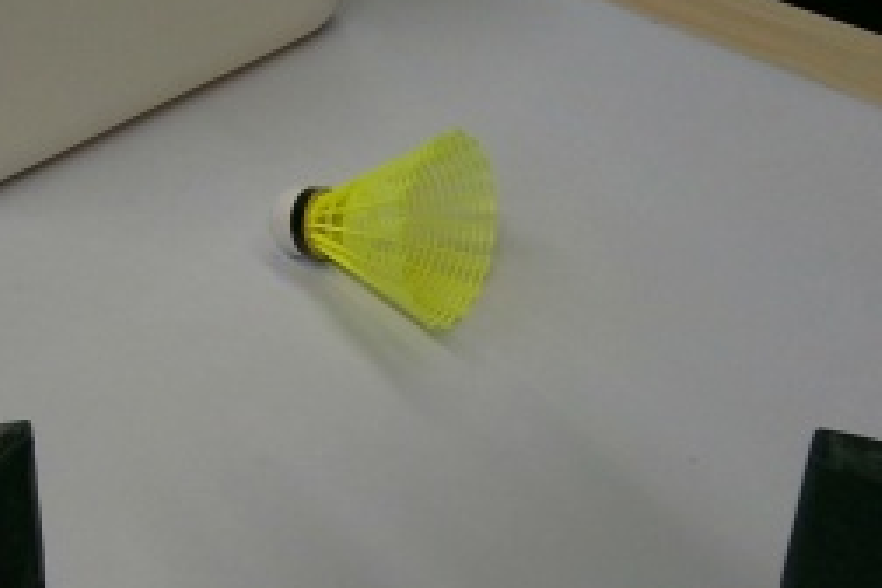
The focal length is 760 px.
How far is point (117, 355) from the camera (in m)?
0.277
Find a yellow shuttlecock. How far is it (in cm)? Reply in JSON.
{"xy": [400, 225], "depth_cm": 23.6}
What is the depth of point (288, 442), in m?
0.246
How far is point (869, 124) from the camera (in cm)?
31.5
